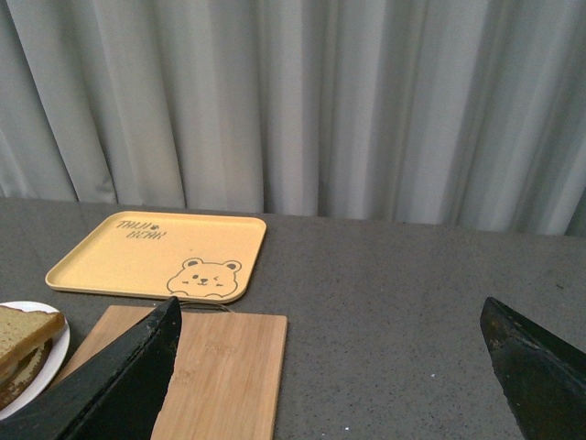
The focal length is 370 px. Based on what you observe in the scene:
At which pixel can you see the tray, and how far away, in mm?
(137, 256), 607 mm

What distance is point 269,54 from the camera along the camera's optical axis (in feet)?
1.982

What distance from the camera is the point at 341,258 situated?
60.2cm

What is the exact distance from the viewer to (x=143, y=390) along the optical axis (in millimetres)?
79

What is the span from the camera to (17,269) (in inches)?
23.00

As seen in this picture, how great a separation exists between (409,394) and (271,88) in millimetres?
510

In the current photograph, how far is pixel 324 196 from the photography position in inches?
29.18

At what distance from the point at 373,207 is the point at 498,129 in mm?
258

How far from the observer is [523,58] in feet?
1.873

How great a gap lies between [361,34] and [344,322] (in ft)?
1.459

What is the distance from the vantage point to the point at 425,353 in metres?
0.435

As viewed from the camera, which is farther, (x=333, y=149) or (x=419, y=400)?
(x=333, y=149)

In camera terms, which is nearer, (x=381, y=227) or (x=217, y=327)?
(x=217, y=327)

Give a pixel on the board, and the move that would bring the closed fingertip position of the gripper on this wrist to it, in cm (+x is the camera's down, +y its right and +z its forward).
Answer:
[220, 368], offset (13.6, -8.9, 30.0)

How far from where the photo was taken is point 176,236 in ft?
2.176

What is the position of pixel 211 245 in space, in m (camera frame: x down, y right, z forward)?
(0.036, -0.142, 0.636)

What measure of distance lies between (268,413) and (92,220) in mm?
549

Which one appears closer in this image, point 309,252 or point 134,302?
point 134,302

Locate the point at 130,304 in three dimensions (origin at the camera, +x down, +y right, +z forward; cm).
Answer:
(11.3, -22.9, 51.0)
